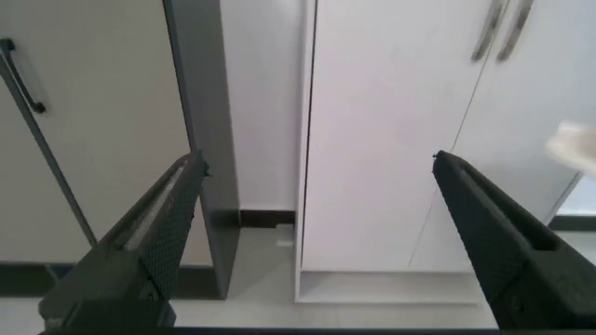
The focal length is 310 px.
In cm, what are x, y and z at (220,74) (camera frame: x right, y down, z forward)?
(-17.8, -23.0, 71.2)

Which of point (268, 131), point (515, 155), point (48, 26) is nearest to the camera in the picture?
point (48, 26)

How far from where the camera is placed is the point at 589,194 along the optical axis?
1.11m

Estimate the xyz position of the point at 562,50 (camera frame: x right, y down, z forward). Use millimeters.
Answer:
(430, -197, 482)

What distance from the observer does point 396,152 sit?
581 mm

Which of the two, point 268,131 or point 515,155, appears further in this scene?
point 268,131

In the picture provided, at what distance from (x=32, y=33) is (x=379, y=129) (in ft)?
1.86

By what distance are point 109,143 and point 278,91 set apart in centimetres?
43.2

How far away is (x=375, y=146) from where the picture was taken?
22.56 inches

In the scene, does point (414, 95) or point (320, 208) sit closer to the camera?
point (414, 95)

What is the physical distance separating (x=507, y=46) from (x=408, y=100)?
6.51 inches

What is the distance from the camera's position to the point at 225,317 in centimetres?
82.4

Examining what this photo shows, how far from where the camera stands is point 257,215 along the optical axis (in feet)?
3.48

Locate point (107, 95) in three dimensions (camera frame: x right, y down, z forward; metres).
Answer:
(-0.311, -0.128, 0.498)

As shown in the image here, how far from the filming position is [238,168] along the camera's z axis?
3.153 ft

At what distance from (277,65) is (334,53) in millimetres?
344

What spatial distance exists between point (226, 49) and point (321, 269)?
0.61 m

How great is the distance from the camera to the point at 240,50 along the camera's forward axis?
76.5 centimetres

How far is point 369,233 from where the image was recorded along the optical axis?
2.334 feet

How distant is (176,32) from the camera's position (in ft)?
1.46

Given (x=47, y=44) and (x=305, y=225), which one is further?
(x=305, y=225)

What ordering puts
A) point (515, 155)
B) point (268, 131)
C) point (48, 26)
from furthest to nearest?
point (268, 131) > point (515, 155) > point (48, 26)

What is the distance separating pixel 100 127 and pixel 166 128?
0.12 metres
